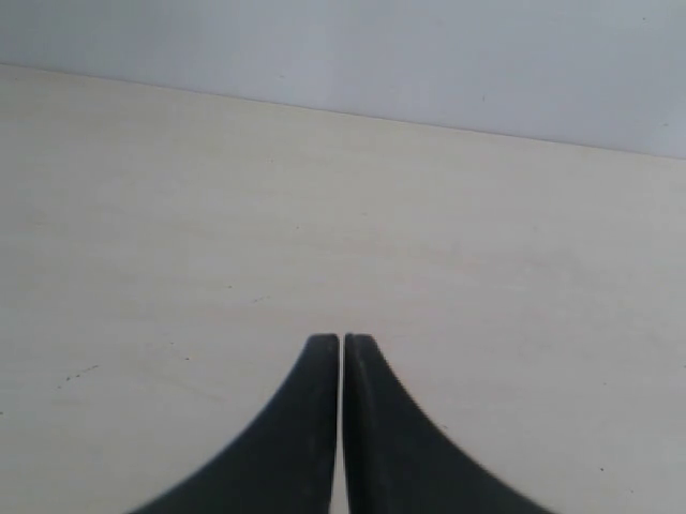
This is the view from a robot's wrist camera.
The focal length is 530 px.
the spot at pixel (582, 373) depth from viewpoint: 14.5 inches
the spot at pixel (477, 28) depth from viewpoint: 23.7 inches
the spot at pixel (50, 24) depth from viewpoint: 23.3 inches
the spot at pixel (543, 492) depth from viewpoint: 11.5 inches
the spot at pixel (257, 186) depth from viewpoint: 19.5 inches
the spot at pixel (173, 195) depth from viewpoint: 18.2 inches
